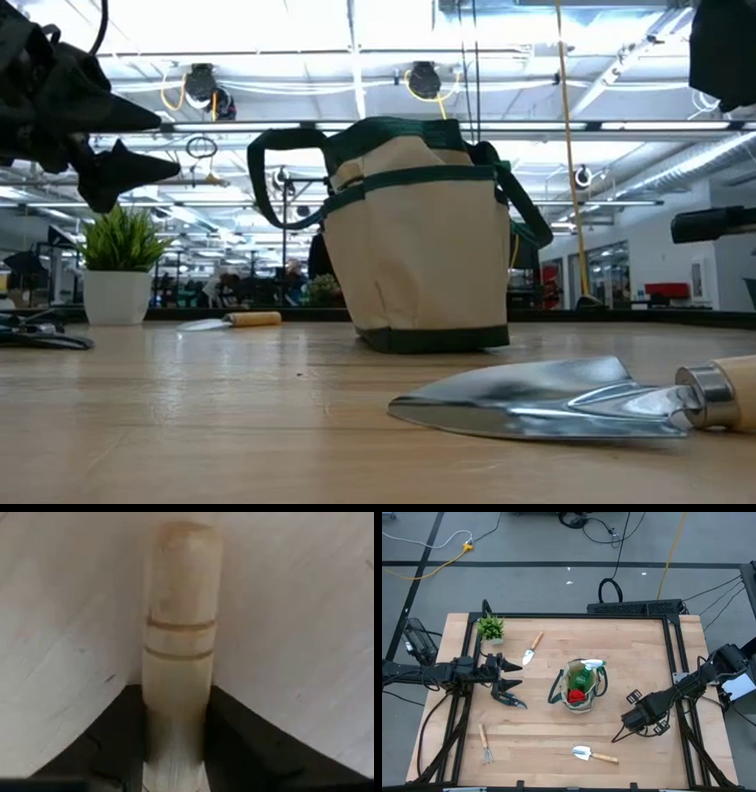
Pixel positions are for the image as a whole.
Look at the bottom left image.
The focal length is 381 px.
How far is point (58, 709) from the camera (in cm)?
10.5
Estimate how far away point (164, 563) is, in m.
0.077
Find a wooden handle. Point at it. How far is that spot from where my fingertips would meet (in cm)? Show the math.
Where the fingertips would meet: at (169, 700), depth ≈ 10.9 cm
Wooden handle: at (174, 704), depth ≈ 8.7 cm
Ahead = object depth - fingertip depth = 8.7 - 10.9 = -2.2 cm
Right of the fingertips ≈ -0.1 cm
Down from the fingertips ≈ -0.3 cm
Distance = √(ahead² + right² + down²) = √((-2.2)² + (-0.1)² + (-0.3)²) = 2.2 cm
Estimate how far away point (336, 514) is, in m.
0.080
